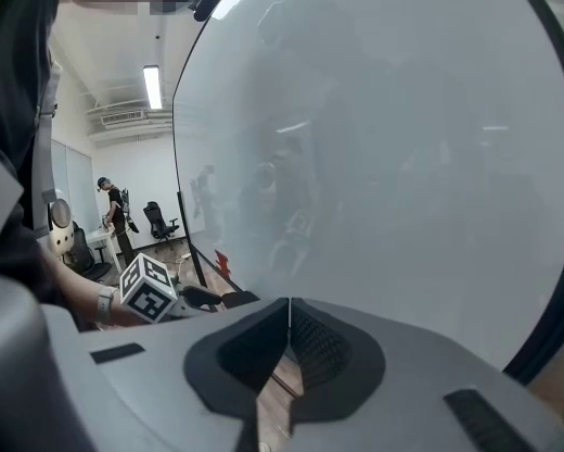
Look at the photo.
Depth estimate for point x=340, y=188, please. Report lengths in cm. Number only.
16.2
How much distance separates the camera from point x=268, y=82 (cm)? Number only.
19.4
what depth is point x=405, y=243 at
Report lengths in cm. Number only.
12.4
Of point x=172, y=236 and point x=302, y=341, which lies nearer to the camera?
point x=302, y=341
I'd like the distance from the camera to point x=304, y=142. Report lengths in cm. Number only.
18.0
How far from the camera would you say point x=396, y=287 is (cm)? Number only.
13.7
